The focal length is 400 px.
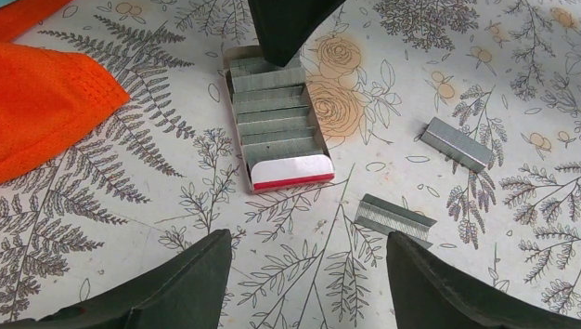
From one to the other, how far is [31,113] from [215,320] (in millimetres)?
123

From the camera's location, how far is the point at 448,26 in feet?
0.870

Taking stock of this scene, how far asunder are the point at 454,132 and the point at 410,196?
0.151ft

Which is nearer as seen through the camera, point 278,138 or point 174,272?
point 174,272

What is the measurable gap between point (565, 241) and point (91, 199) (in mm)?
228

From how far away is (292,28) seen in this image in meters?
0.182

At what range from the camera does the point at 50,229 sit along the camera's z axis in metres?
0.165

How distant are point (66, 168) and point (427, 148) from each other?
17.4cm

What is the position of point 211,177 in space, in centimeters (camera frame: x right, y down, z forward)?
(-3.6, 0.6, 18.6)

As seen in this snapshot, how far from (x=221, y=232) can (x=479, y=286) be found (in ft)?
0.283

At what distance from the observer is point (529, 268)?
0.600ft

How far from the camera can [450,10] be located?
10.79 inches

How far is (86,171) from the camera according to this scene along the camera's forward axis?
7.08 inches

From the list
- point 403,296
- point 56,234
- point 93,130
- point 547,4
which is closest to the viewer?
point 403,296

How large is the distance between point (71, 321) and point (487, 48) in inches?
10.82

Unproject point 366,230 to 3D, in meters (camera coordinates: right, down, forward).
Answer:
(0.035, 0.030, 0.183)

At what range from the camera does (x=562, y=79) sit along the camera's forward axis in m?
0.255

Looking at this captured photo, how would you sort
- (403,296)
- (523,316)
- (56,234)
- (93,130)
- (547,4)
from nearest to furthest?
(523,316)
(403,296)
(56,234)
(93,130)
(547,4)

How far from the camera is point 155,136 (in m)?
0.193

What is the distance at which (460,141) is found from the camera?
0.207 meters

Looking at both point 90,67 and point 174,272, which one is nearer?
point 174,272

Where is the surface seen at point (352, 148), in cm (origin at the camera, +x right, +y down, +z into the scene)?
(3.2, -0.8, 20.5)

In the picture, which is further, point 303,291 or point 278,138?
point 278,138
